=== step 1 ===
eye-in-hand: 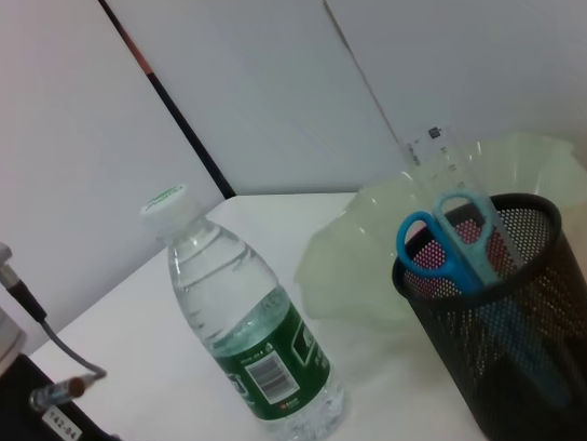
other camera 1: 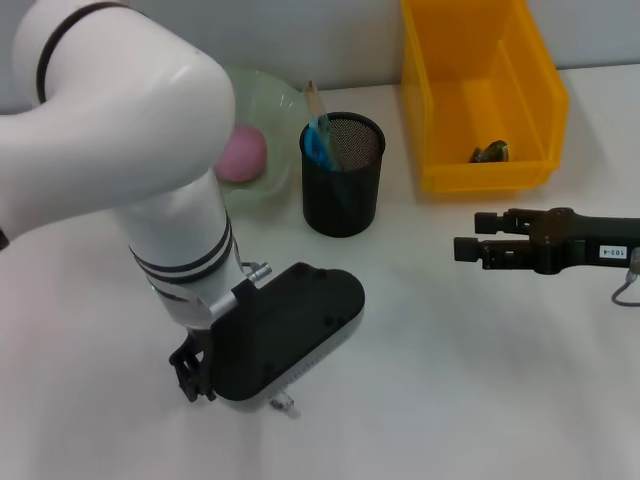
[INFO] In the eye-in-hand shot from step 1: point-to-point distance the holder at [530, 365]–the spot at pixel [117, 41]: 29.7 inches
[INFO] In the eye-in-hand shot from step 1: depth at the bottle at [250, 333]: 14.9 inches
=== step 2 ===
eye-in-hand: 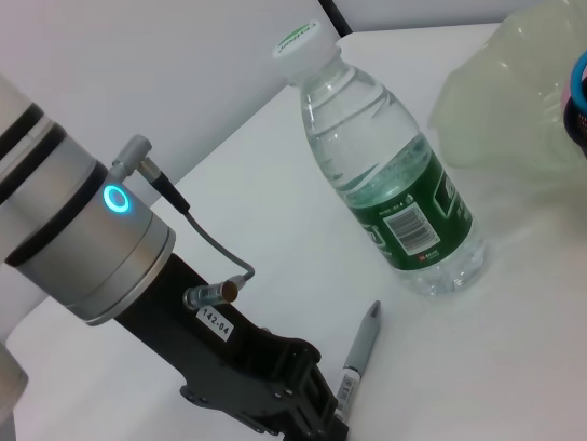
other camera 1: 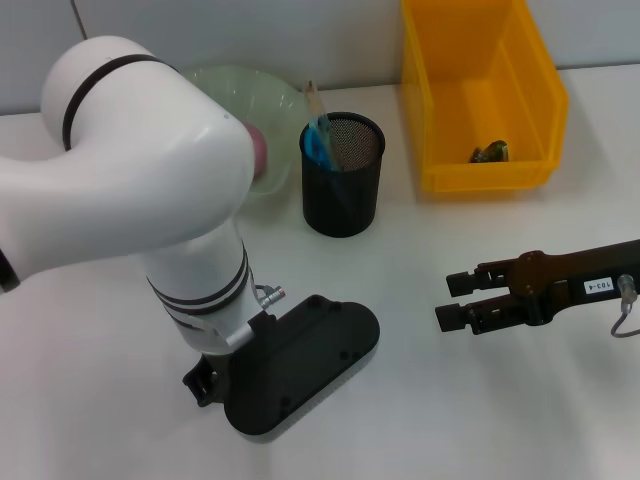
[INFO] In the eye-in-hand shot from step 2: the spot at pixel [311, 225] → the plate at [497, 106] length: 7.2 inches
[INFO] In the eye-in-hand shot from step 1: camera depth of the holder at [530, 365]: 11.7 inches
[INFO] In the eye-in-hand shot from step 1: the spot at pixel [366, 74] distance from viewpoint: 23.8 inches
